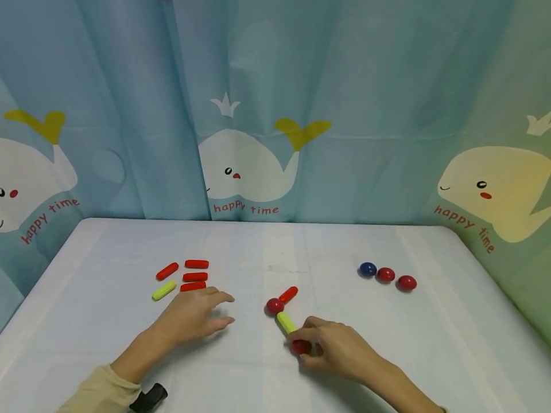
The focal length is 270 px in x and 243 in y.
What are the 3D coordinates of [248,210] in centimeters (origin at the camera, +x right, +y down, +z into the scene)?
(-7.2, 1.3, 71.4)

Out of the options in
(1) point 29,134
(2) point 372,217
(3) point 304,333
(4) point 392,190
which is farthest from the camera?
(2) point 372,217

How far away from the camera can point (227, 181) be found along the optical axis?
2.097ft

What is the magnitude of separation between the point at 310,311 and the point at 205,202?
14.58 inches

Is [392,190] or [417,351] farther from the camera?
[392,190]

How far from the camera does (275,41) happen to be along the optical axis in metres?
0.417

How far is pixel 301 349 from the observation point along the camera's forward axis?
0.480 m

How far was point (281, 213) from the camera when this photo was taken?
28.88 inches

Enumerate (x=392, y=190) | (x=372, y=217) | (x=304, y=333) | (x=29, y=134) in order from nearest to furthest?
(x=304, y=333), (x=29, y=134), (x=392, y=190), (x=372, y=217)

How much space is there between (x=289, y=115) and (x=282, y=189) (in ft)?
0.683

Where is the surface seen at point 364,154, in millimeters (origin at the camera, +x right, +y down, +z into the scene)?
(187, -122, 606)

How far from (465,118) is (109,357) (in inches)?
32.44

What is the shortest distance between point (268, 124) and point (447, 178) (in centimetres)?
48.7

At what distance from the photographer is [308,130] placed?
0.552 m

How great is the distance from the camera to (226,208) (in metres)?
0.713

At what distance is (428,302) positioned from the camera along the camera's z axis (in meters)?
0.603

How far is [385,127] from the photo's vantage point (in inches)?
21.71

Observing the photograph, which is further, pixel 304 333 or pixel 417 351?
pixel 417 351

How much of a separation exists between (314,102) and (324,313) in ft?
1.465

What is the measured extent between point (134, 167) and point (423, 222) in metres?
0.791

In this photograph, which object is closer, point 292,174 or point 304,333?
point 304,333

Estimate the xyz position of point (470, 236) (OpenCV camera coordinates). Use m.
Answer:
(0.499, 0.087, 0.770)

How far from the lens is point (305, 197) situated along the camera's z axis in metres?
0.704
